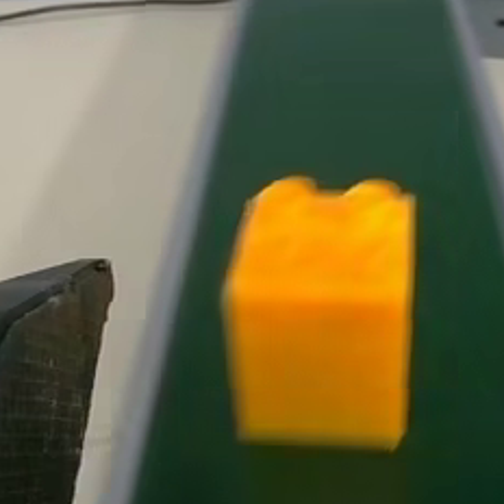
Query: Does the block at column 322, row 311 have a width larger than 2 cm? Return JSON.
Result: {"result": true}
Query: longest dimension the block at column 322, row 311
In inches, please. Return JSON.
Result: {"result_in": 1.9}
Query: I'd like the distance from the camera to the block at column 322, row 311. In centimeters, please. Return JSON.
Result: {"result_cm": 14.6}
